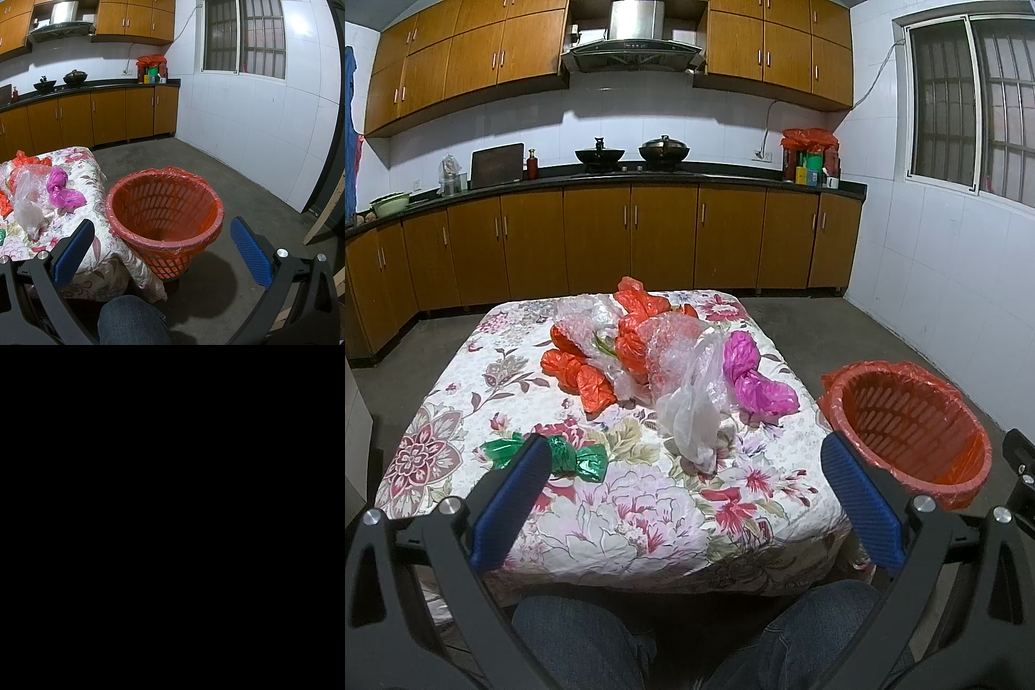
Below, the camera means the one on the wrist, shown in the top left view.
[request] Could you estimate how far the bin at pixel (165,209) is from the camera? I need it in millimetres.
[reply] Close to 544 mm.
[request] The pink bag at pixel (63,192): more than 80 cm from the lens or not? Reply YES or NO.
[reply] NO
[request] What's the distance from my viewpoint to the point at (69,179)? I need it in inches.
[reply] I'd say 16.6 in.
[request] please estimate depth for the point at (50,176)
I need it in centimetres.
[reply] The depth is 30.8 cm.
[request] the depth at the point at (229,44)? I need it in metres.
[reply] About 1.388 m.
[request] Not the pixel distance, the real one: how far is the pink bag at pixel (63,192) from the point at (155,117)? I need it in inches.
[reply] Roughly 75.4 in.
